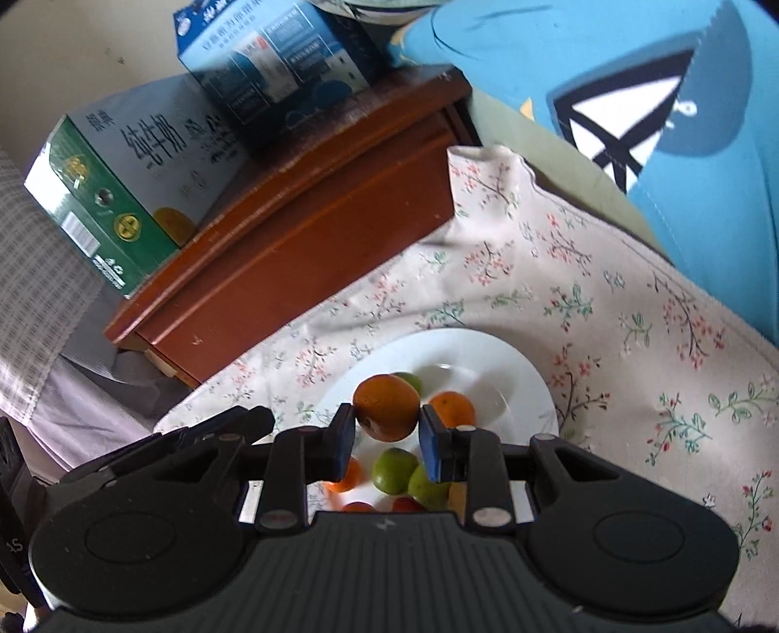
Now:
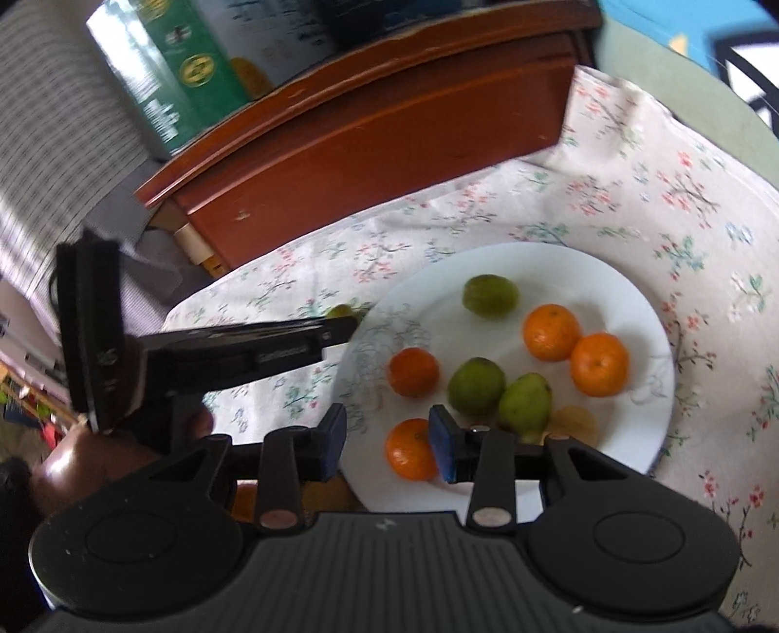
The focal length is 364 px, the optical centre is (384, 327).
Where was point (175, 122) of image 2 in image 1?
[120, 273]
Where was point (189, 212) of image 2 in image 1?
[152, 343]
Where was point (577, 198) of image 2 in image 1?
[474, 270]
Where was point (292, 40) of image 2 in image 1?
[206, 165]
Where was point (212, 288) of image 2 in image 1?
[186, 402]
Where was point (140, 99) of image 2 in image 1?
[87, 253]
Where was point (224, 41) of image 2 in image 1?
[144, 196]
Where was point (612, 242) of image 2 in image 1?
[505, 310]
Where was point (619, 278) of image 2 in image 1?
[507, 349]
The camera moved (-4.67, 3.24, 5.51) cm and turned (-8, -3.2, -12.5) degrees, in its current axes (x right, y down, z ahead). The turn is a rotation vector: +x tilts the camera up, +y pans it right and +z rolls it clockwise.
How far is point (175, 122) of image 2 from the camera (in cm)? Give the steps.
In image 1: (120, 273)
Lens distortion: too large to triangulate
Estimated depth ≈ 26.5 cm
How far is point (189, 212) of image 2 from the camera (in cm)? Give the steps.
In image 1: (152, 343)
Lens distortion: too large to triangulate
Estimated depth ≈ 35.4 cm
